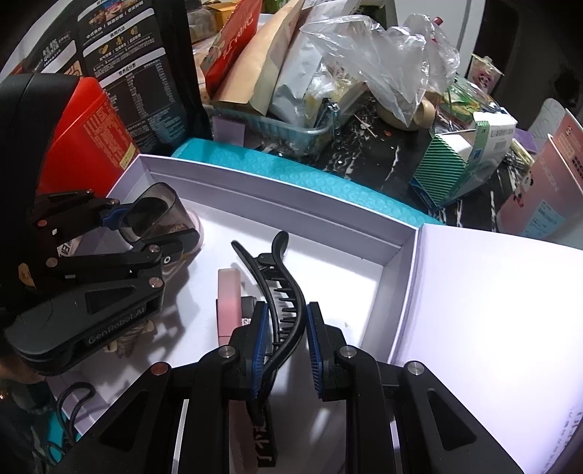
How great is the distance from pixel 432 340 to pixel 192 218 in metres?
0.183

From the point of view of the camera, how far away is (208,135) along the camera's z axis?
0.232 m

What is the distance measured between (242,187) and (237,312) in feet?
0.265

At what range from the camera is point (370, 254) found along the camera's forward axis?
0.500 feet

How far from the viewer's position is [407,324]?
88mm

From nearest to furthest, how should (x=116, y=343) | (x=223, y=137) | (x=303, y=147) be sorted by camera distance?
(x=116, y=343), (x=303, y=147), (x=223, y=137)

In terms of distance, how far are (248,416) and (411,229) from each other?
141mm

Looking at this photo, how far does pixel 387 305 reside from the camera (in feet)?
0.391

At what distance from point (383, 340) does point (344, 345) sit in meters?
0.037

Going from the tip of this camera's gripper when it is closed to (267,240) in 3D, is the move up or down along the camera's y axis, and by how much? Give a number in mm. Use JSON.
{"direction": "up", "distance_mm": 43}

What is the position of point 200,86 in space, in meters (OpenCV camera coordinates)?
(-0.090, -0.168, 0.175)

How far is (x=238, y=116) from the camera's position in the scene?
193 mm

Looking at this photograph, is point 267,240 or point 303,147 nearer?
point 267,240

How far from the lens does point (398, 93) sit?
13.6 centimetres

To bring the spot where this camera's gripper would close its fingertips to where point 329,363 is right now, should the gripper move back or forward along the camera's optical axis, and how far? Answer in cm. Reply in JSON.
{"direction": "back", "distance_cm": 5.8}

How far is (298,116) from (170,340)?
21.8cm

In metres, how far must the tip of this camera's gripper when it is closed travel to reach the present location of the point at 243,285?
0.046

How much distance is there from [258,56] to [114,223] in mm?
181

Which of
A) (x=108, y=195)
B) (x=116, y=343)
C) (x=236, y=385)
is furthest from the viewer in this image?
(x=108, y=195)

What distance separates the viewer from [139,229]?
0.124 meters

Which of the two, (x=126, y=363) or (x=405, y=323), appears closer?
(x=405, y=323)

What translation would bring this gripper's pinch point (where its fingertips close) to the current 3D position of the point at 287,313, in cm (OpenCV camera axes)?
(-0.1, 0.5, 1.0)

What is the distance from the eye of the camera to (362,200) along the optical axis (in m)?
0.175

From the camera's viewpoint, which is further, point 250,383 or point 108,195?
point 108,195

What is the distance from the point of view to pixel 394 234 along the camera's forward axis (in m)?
0.123

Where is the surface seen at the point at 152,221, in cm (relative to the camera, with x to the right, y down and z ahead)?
(-8.6, -1.7, 12.4)

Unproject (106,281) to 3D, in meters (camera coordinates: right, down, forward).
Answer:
(-0.079, 0.014, 0.074)
